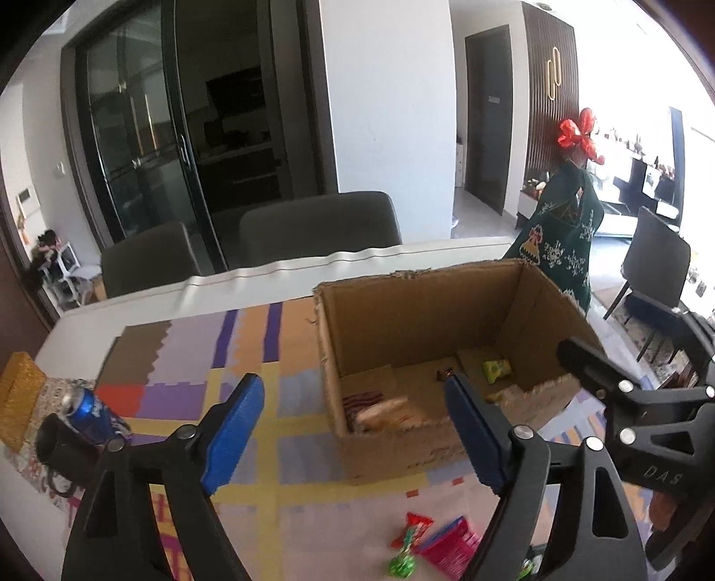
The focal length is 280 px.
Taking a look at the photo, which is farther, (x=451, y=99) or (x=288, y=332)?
(x=451, y=99)

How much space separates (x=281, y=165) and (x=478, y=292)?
143.6 centimetres

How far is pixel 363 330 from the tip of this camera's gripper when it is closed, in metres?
0.16

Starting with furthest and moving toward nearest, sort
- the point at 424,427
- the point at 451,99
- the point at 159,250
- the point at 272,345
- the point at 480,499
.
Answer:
the point at 451,99 → the point at 159,250 → the point at 272,345 → the point at 480,499 → the point at 424,427

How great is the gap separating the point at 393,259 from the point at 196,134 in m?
3.47

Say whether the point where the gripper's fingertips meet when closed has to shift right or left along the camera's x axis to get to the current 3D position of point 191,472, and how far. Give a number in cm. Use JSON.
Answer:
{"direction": "left", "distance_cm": 4.6}

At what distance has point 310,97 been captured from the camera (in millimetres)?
968

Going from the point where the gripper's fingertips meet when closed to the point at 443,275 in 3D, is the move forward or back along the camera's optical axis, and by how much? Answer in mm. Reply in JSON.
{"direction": "forward", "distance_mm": 129}

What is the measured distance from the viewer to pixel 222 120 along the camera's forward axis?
8.254 feet

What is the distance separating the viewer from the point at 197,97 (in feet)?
7.21

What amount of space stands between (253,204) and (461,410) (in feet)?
11.24

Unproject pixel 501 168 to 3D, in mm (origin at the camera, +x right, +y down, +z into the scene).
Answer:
(1756, -1615, 2650)

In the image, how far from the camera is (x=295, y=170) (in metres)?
1.37

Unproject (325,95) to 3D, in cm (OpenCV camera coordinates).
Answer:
(-12.7, -90.5, 93.6)

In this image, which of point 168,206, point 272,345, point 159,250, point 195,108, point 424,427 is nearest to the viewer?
point 424,427

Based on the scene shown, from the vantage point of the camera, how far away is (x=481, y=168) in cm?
302.0

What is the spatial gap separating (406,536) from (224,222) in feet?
10.81

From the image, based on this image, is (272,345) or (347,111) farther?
(347,111)

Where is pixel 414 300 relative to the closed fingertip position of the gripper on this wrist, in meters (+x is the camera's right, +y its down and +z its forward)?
(0.061, -0.038, 0.144)

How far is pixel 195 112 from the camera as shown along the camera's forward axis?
232.6 centimetres

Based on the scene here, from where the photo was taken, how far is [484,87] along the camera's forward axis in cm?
232.9

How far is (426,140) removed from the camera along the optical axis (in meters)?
1.12

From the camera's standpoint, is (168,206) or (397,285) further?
(168,206)

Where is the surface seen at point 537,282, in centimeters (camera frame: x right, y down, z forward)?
(19.9, -2.3, 25.0)

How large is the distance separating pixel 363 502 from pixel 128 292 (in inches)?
33.08

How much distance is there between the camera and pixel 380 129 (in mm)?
1073

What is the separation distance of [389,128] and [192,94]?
2.92 meters
